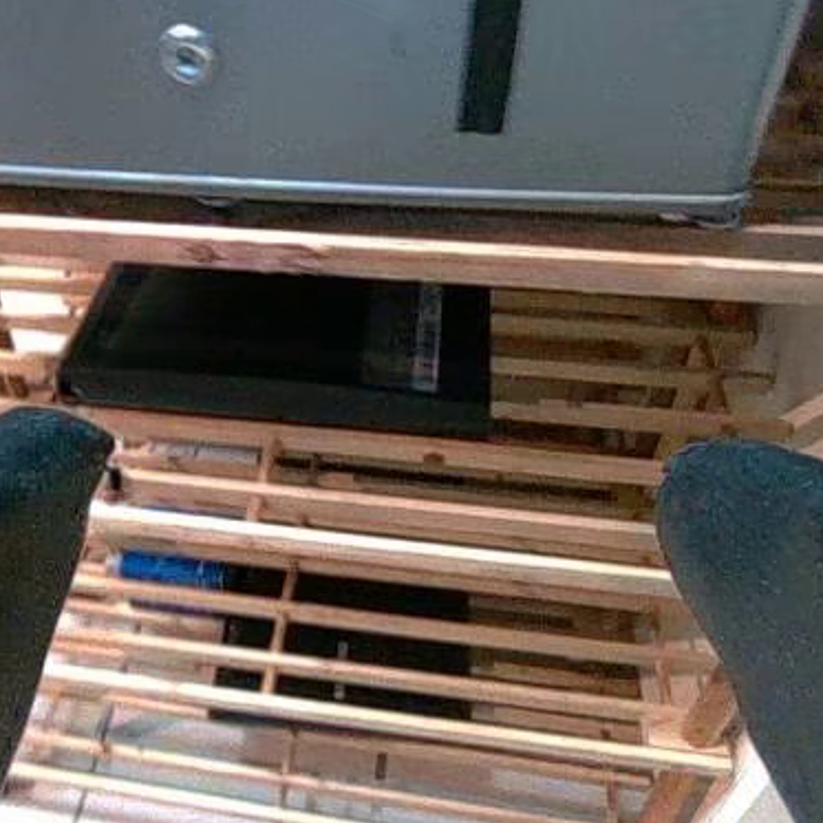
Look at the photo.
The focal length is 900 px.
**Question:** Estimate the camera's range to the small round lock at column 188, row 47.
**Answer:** Maybe 31.6 cm.

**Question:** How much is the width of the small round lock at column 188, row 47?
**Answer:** 2.0 cm wide.

